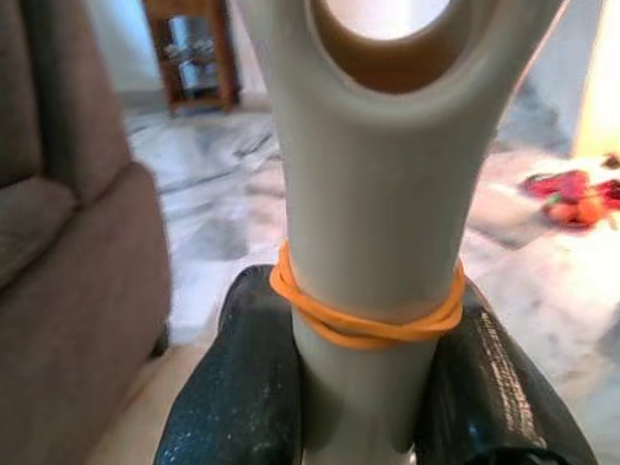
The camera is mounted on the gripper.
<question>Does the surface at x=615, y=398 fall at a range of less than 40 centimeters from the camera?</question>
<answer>no</answer>
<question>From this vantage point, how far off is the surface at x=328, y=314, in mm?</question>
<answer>60 millimeters</answer>
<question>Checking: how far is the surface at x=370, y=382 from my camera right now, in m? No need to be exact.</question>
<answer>0.07 meters</answer>
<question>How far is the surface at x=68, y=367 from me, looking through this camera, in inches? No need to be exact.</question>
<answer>31 inches</answer>
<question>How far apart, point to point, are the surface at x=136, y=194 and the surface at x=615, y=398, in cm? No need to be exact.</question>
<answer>104 centimeters</answer>
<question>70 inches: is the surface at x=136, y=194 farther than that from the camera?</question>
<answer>no</answer>
